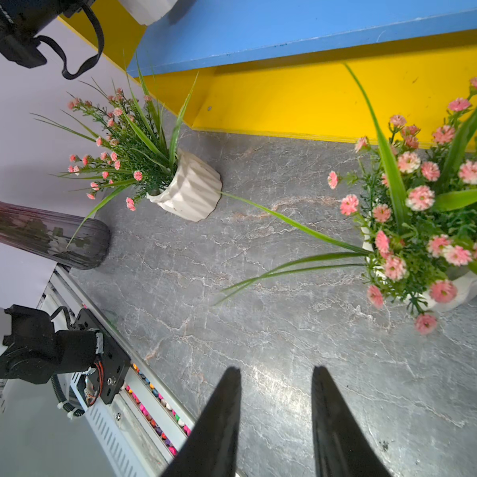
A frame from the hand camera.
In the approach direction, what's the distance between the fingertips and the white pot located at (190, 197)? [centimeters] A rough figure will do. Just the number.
30
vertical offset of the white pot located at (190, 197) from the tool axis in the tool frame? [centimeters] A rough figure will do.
down: 4
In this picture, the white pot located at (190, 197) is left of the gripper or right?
left
